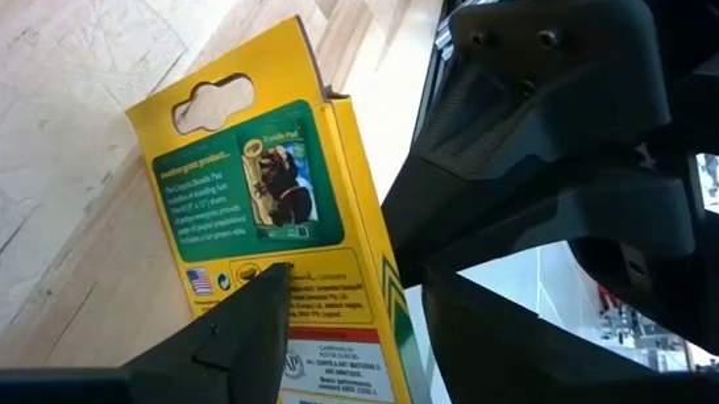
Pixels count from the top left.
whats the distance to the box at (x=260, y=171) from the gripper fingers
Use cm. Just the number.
3.7
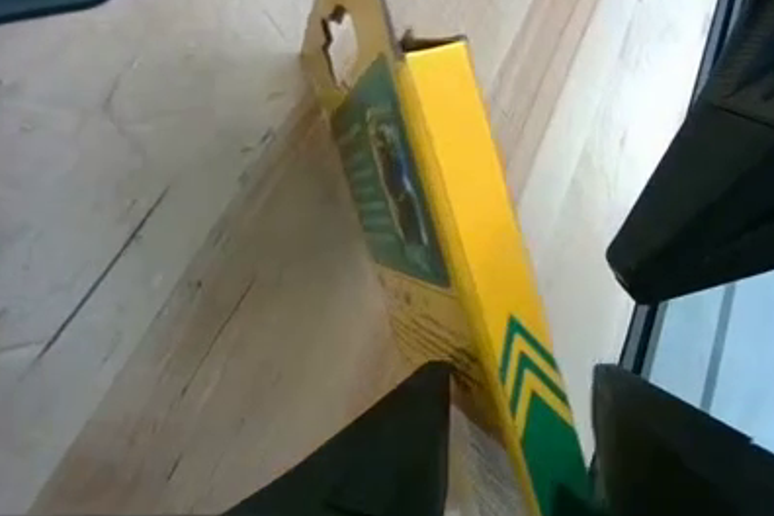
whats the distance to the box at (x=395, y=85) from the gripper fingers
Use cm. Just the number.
5.4
